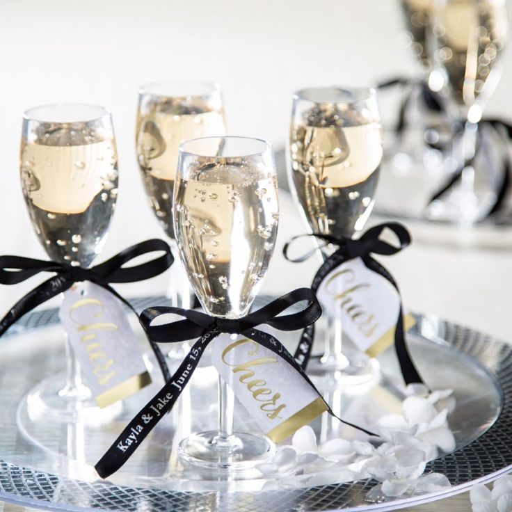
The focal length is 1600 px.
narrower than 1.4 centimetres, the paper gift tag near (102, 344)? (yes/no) No.
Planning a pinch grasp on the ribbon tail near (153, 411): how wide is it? It measures about 0.9 centimetres.
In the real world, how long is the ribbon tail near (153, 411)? 7.9 centimetres.
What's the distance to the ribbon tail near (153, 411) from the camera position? Roughly 68.2 centimetres.
